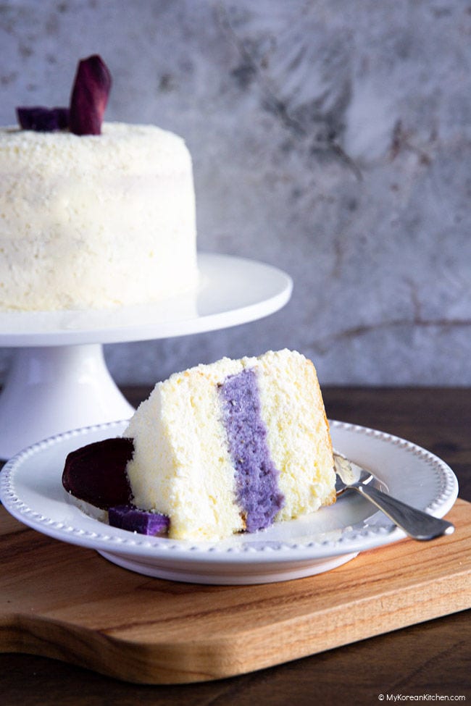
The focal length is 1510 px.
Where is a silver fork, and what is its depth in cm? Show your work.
Position in the image: (388, 502)
Opposite edges: (335, 466), (452, 533)
Apparent size = √((452 − 335)² + (533 − 466)²) = 135 px
Physical size ≈ 6.2 cm
Distance from the camera = focal length × physical size / apparent size = 1510 × 6.2 / 135 = 69.3 cm
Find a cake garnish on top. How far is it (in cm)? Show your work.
Position in the image: (78, 105)
Opposite edges: (36, 131), (111, 76)
Apparent size = √((111 − 36)² + (131 − 76)²) = 93 px
Physical size ≈ 5.8 cm
Distance from the camera = focal length × physical size / apparent size = 1510 × 5.8 / 93 = 94.2 cm
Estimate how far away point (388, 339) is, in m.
1.178
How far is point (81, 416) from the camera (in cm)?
98.2
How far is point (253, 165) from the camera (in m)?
1.143
